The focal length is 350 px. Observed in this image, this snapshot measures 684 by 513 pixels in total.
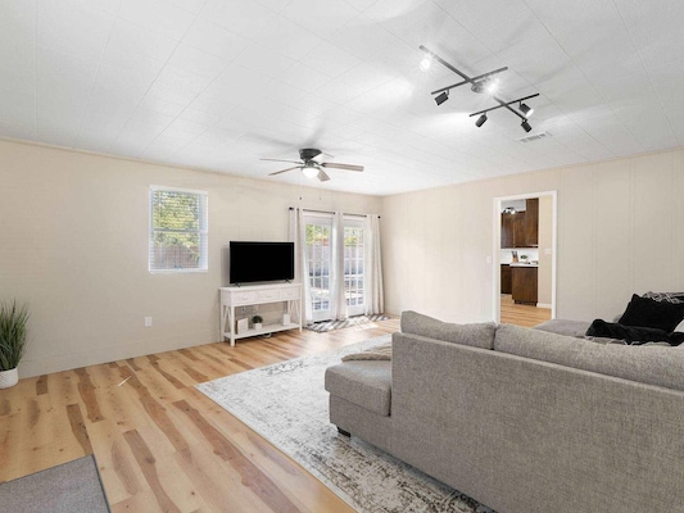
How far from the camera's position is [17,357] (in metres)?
3.79

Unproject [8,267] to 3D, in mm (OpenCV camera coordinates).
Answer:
(-3476, 114, 3941)

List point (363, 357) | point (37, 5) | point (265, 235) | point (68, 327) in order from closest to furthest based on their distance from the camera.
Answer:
point (37, 5), point (363, 357), point (68, 327), point (265, 235)

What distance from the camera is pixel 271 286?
5582mm

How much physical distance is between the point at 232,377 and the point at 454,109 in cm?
342

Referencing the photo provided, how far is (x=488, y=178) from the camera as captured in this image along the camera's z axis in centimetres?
562

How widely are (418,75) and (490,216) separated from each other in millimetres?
3821

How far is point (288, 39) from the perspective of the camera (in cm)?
204

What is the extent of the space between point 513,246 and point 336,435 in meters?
8.02

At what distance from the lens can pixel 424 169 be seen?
505 centimetres

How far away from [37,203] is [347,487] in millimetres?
4374

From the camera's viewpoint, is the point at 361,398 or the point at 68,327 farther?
the point at 68,327

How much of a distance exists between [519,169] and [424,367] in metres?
4.16

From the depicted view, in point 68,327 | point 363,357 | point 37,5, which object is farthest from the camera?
point 68,327

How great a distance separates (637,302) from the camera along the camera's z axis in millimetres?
3275

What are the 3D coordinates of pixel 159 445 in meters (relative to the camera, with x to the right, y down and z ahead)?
(-1.26, 1.32, 2.55)

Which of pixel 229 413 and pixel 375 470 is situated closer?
pixel 375 470

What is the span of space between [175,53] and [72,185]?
2.97 metres

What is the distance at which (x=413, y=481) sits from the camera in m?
2.03

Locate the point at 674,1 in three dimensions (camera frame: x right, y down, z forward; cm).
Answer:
(161, -123, 160)

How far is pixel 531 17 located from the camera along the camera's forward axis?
5.79ft

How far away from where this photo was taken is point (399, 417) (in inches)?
82.1

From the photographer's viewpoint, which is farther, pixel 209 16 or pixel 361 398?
pixel 361 398
